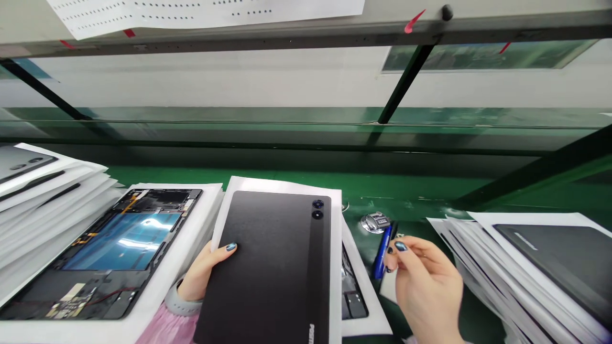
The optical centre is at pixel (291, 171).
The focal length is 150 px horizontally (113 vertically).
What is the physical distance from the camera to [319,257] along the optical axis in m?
0.191

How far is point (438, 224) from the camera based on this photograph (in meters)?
0.335

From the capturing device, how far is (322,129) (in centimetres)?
87.0

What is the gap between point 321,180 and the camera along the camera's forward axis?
1.605 ft

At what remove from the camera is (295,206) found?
0.222 metres

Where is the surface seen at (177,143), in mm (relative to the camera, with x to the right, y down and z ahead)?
(-565, -181, 734)

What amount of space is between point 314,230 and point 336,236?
0.048 meters

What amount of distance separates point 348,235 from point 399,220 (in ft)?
0.558

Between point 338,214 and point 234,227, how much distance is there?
165 mm

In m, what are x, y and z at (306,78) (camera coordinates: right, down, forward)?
(0.178, -1.456, 1.765)

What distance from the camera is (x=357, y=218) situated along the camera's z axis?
0.374 m

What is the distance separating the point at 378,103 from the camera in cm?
185.0

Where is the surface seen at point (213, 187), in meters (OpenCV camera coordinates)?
(-0.176, 0.049, 0.336)

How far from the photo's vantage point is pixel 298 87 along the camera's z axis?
1885 mm

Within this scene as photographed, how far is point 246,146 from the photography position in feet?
2.236

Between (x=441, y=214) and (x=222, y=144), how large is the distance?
0.836 metres
